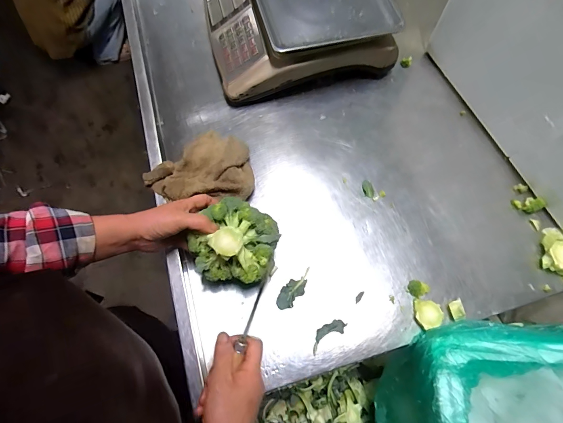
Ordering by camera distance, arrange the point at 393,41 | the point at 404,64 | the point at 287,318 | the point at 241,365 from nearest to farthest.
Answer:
the point at 241,365 < the point at 287,318 < the point at 393,41 < the point at 404,64

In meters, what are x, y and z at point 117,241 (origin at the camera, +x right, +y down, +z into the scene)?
(-0.207, 0.038, 0.404)

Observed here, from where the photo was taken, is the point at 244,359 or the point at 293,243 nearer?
the point at 244,359

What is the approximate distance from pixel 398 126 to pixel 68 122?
1494mm

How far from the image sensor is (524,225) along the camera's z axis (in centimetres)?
54.5

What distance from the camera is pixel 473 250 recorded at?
53.0 centimetres

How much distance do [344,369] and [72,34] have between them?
1643 mm

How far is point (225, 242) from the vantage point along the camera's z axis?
419mm

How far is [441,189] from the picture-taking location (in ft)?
1.861

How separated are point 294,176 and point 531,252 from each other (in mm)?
416

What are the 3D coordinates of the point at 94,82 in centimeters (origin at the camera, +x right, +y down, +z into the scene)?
(-92.8, -64.1, 158.4)

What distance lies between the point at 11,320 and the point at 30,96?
1.825m

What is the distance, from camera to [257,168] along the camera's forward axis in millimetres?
582

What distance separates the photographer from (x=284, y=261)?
525 mm

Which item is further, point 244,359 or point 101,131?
point 101,131

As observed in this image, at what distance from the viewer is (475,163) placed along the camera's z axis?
58.9cm

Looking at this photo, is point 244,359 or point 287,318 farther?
point 287,318

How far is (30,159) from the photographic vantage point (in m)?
1.482

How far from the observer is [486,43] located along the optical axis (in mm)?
534

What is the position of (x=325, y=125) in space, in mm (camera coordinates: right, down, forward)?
(86, -167, 622)

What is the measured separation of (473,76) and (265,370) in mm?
614

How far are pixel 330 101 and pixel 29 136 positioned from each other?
151.0cm

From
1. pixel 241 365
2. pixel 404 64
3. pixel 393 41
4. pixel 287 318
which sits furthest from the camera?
pixel 404 64
